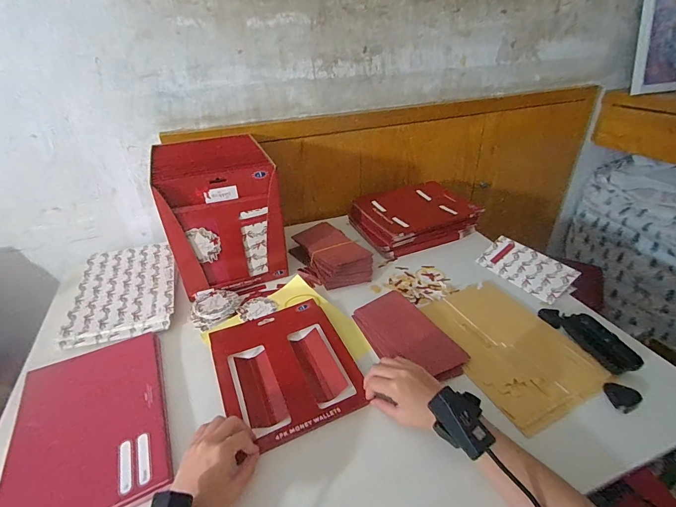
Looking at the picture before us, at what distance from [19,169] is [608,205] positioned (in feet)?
5.53

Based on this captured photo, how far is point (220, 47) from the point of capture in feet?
2.38

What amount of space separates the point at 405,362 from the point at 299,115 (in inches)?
25.32

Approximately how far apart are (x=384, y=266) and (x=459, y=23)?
66.9 centimetres

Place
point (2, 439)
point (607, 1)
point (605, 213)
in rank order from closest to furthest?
point (2, 439) < point (607, 1) < point (605, 213)

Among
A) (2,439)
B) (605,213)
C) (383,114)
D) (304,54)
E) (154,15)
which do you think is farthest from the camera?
(605,213)

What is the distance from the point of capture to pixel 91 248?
81.4cm

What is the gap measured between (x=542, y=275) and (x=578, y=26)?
849mm

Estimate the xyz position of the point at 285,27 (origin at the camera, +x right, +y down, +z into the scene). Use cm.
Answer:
(-11.3, -48.3, 75.4)

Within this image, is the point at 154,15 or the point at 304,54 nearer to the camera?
the point at 154,15

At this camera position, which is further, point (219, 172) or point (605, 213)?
point (605, 213)

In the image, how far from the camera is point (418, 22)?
85.8 centimetres

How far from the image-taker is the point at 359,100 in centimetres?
88.8

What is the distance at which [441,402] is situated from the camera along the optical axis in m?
0.38

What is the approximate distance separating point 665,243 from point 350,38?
1139 mm

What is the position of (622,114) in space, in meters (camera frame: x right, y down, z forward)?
(0.943, -0.461, 1.170)

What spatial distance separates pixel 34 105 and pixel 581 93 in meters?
1.48

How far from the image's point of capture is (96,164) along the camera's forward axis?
74.1 cm

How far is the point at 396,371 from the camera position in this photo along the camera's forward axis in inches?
17.91

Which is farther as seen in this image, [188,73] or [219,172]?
[188,73]

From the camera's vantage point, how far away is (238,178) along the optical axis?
0.62 m

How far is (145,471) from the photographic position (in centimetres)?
41.7

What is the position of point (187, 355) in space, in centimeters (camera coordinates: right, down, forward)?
(-24.3, 16.6, 57.0)
